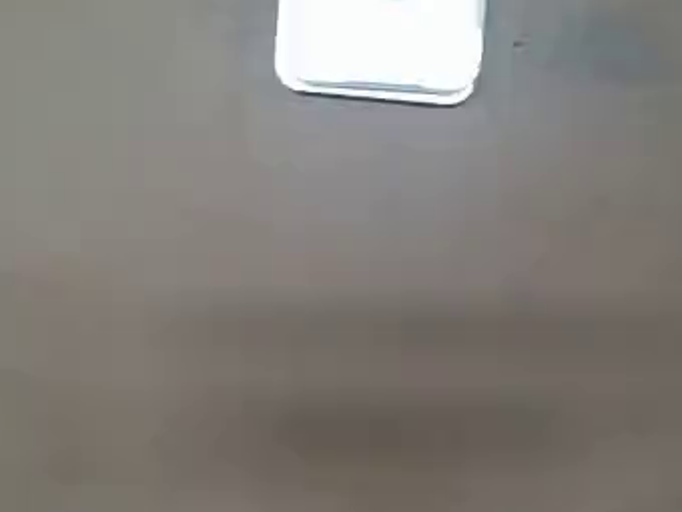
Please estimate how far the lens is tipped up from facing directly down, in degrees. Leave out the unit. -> 8
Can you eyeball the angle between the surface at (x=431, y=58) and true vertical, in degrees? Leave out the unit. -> 88
